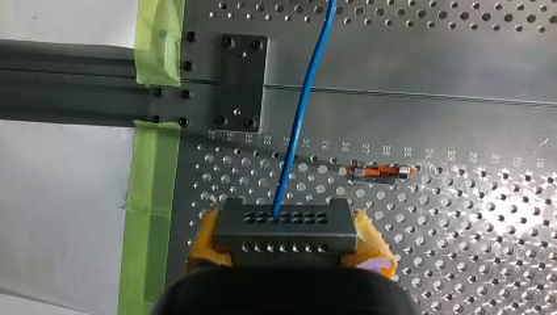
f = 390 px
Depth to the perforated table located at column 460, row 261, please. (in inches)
It's 15.0 inches away.
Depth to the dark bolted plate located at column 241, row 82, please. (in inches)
It's 16.0 inches away.
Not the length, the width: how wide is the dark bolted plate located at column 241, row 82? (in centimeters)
It's about 5.0 centimeters across.
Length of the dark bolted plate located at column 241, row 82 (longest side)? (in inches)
Best guess, 3.9 inches.
